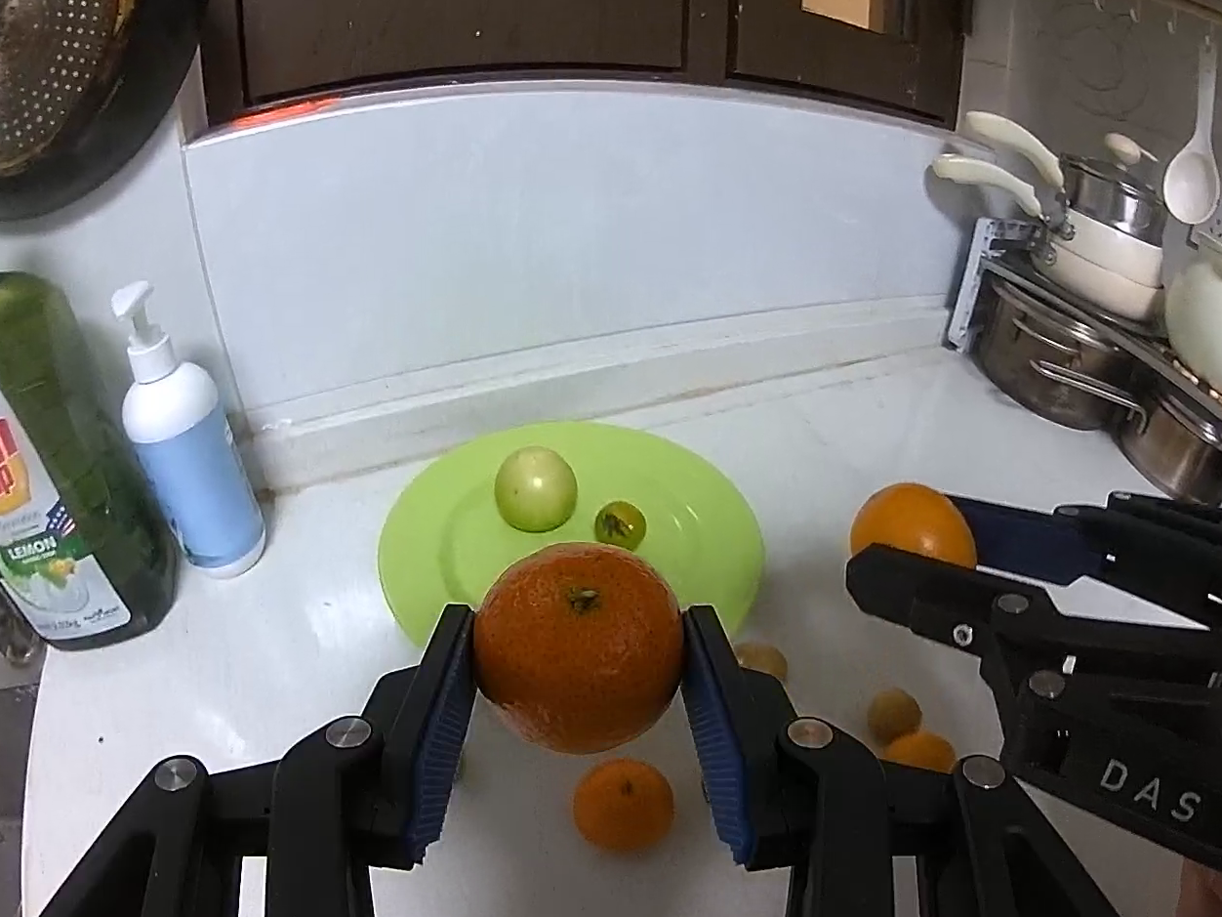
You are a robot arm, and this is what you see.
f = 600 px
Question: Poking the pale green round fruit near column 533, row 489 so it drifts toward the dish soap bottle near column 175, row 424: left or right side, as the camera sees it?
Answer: Right

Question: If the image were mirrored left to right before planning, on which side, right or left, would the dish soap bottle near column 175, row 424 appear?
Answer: Right

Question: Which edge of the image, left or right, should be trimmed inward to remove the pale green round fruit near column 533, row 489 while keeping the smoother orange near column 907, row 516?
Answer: Left

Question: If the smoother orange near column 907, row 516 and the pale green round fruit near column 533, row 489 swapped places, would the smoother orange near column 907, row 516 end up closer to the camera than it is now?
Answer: No

